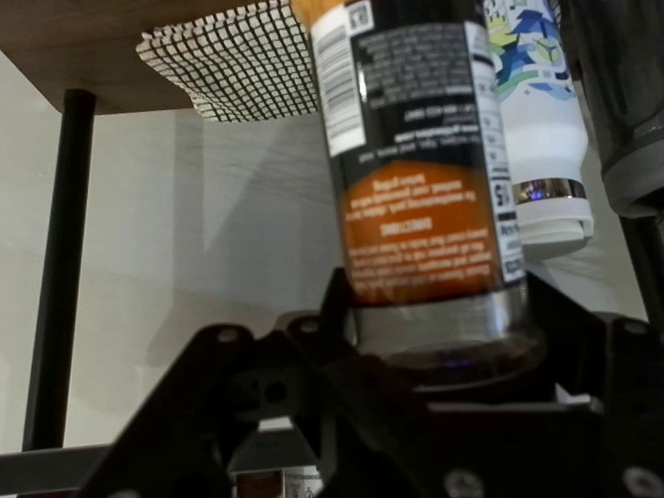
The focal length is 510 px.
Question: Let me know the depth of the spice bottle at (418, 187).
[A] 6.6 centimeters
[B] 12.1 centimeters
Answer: B

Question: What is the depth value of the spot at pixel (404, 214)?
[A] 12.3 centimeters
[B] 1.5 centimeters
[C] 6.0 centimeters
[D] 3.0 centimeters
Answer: A

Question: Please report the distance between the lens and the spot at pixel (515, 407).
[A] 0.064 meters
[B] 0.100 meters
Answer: B

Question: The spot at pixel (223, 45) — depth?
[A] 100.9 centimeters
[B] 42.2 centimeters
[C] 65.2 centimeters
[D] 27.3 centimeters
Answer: B

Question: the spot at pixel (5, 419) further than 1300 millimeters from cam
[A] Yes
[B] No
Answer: B

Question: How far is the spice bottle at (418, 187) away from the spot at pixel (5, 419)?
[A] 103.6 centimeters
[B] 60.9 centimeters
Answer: B

